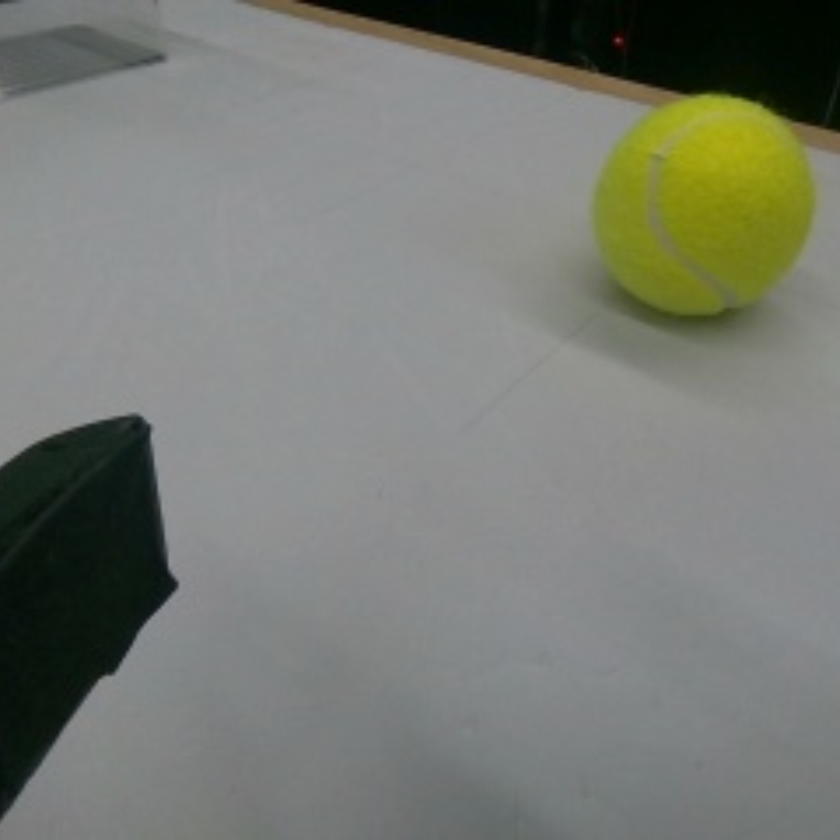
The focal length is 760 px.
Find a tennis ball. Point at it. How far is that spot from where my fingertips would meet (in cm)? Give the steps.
Where the fingertips would meet: at (527, 478), depth ≈ 11.2 cm
Tennis ball: at (701, 201), depth ≈ 20.9 cm
Ahead = object depth - fingertip depth = 20.9 - 11.2 = 9.7 cm
Right of the fingertips ≈ 5.6 cm
Down from the fingertips ≈ -6.9 cm
Straight-line distance = √(ahead² + right² + down²) = √(9.7² + 5.6² + (-6.9)²) = 13.2 cm
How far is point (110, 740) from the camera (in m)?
0.14
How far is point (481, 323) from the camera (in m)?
0.24
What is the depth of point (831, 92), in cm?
141.0
